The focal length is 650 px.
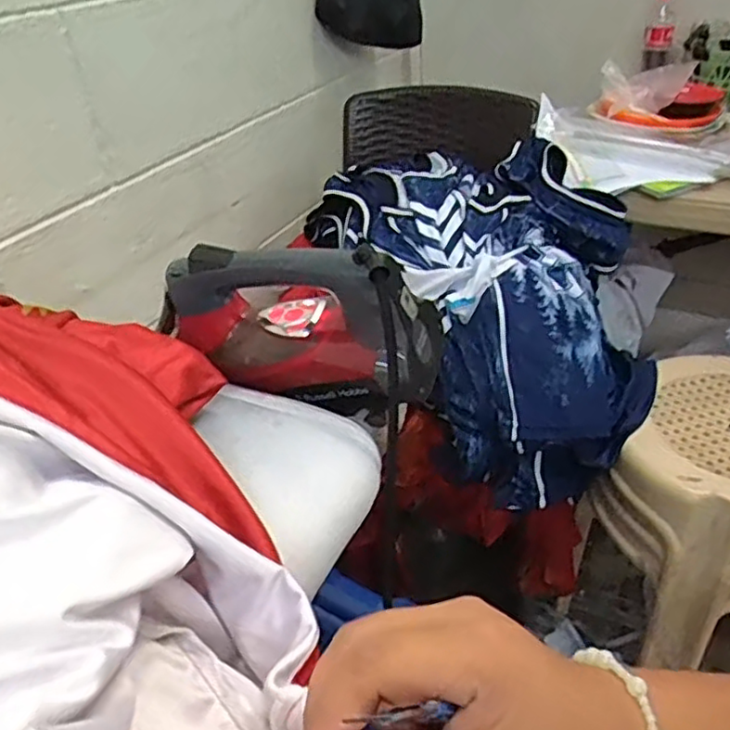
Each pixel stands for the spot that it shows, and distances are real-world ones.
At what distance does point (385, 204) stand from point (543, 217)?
206 millimetres

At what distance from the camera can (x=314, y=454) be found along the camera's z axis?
0.49 m

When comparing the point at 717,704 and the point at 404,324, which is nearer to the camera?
the point at 717,704

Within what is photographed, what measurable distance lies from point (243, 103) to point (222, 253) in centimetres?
56.1

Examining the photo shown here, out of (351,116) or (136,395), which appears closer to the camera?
(136,395)

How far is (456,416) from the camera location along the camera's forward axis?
0.79 m

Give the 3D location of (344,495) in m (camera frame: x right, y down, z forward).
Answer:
(-0.014, 0.093, 0.472)

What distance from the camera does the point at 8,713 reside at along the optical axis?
25.5 cm

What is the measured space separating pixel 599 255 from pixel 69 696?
781 millimetres

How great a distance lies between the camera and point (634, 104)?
111.2cm

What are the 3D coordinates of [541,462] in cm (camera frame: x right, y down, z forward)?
(21.6, 11.9, 79.6)

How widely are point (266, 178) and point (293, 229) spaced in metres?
0.10

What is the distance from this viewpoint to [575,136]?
0.99m

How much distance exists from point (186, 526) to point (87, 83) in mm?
636

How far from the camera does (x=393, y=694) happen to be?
0.728ft

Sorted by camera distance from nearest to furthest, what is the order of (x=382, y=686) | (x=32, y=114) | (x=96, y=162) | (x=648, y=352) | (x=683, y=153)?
(x=382, y=686), (x=32, y=114), (x=96, y=162), (x=683, y=153), (x=648, y=352)

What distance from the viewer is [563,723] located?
23.3cm

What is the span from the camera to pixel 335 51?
1218 millimetres

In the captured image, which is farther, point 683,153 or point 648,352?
point 648,352

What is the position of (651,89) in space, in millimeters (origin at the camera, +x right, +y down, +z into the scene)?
(483, -465, 1077)

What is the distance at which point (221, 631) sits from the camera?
0.37 m

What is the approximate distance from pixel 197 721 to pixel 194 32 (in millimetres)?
875

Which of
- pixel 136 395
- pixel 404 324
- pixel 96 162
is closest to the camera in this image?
pixel 136 395
